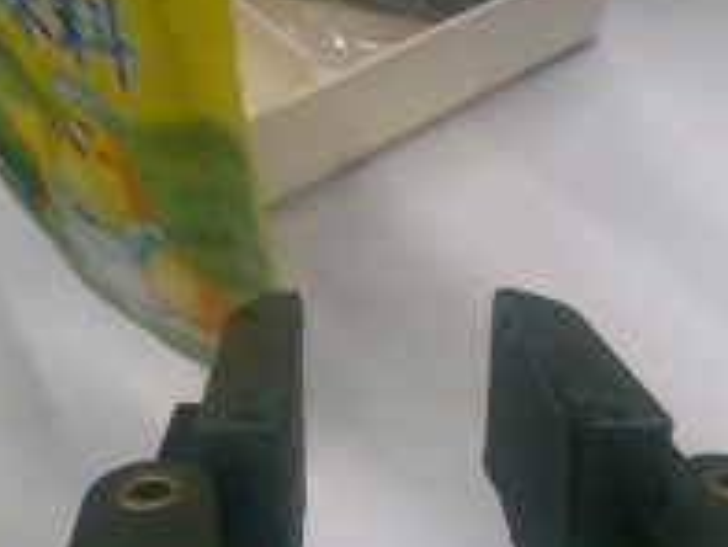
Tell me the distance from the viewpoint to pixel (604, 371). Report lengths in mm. 82
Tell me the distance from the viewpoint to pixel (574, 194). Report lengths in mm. 321
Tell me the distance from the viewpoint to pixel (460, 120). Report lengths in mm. 361
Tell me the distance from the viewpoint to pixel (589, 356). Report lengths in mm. 85
